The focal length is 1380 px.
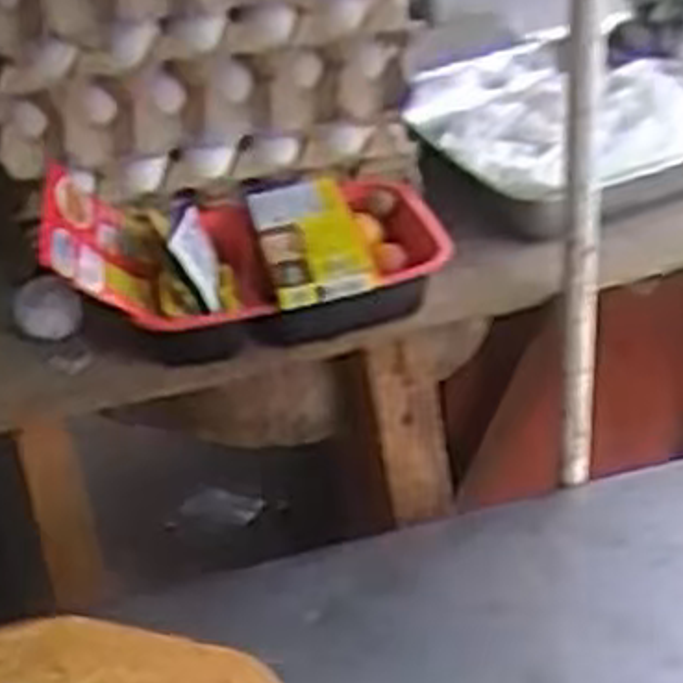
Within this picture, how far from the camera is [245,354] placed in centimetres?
90.2

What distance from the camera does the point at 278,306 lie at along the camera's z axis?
869 mm

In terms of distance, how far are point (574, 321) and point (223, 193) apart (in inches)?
10.28

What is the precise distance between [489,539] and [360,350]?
0.514 feet

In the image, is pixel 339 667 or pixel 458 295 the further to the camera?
pixel 458 295

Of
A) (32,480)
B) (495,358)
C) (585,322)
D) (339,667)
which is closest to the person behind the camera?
(339,667)

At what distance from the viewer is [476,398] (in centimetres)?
117.3

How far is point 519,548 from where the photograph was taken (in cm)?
91.8

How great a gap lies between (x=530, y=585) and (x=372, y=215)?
28.1cm

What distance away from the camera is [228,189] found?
987mm

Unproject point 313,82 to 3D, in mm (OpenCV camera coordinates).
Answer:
(-20, -180, 997)

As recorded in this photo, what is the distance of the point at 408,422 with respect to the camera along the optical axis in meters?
0.99

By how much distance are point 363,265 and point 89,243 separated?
0.18 meters

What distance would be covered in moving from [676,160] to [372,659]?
436mm

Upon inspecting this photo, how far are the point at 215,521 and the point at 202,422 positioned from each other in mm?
1169

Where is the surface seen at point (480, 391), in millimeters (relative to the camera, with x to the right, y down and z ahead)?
(117, 43, 1163)

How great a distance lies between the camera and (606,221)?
999mm

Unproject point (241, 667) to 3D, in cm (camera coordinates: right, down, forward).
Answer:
(-5.4, 17.7, 73.4)

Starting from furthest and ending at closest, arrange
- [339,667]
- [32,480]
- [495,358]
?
1. [32,480]
2. [495,358]
3. [339,667]

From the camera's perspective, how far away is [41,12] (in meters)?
0.91

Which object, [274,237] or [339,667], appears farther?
[274,237]

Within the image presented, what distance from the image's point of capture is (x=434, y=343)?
95.0 cm

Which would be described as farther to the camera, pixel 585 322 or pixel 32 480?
pixel 32 480
